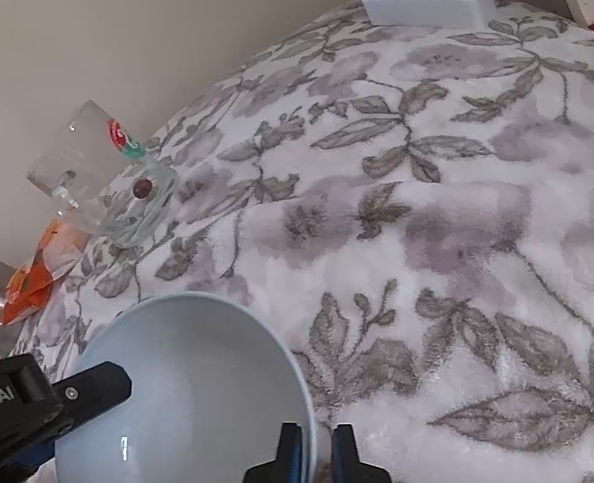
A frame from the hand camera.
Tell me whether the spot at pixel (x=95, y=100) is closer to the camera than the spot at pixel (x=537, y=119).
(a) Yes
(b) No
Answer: (b) No
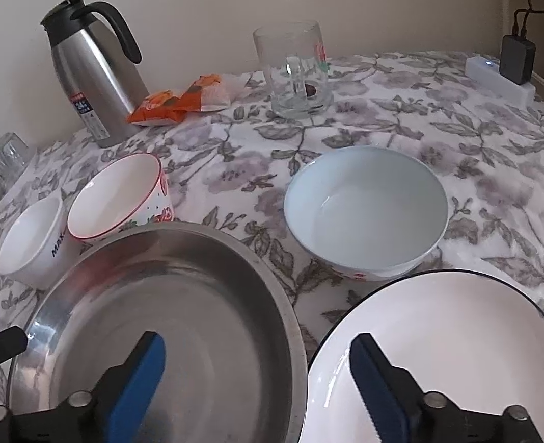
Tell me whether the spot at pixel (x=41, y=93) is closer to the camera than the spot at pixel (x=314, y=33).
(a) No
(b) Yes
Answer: (a) No
